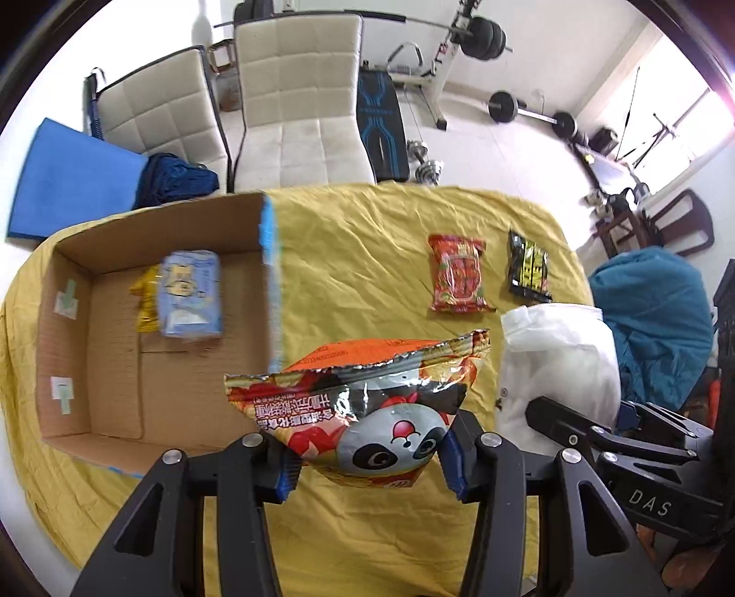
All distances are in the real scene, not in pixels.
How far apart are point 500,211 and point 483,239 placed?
0.081 meters

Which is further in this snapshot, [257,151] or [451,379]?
[257,151]

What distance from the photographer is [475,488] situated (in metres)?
0.062

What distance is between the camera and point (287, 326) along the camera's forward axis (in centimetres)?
31.7

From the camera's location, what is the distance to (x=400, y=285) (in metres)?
0.351

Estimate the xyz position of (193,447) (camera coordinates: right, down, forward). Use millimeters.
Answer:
(-207, 158, 256)

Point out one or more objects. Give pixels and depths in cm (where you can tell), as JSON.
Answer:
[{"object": "black snack packet", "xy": [528, 267], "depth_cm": 37.4}, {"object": "open cardboard box", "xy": [65, 404]}, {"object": "yellow packet", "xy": [145, 308], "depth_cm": 24.5}, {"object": "teal cloth", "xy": [662, 322]}, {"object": "light blue packet", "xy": [191, 294], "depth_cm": 25.3}, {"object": "orange panda snack bag", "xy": [368, 404], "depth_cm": 7.5}]

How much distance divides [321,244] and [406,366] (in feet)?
0.953

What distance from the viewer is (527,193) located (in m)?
1.480

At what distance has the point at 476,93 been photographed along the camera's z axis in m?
1.679

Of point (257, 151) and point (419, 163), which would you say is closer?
point (257, 151)

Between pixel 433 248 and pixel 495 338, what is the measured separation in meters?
0.148

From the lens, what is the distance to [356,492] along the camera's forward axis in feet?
0.907

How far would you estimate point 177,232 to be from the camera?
0.247 m

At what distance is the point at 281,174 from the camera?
0.734 m

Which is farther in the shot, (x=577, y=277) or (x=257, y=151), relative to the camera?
(x=257, y=151)

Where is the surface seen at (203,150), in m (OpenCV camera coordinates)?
(-0.530, -0.513, 0.673)

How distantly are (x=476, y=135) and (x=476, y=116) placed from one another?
296 millimetres
